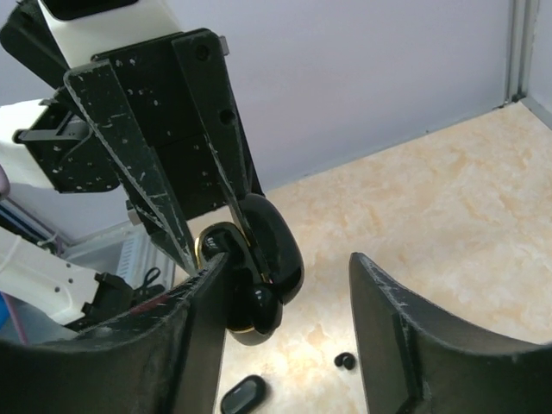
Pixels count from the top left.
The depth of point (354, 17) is 59.7 centimetres.
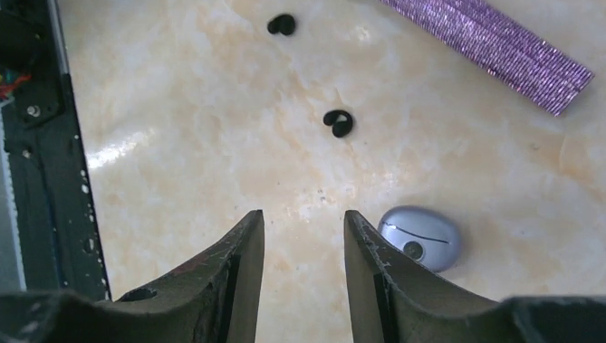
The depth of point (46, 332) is 3.2 centimetres.
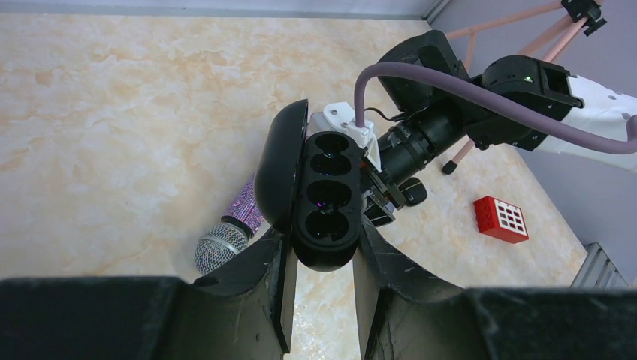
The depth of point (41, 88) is 34.0 centimetres.
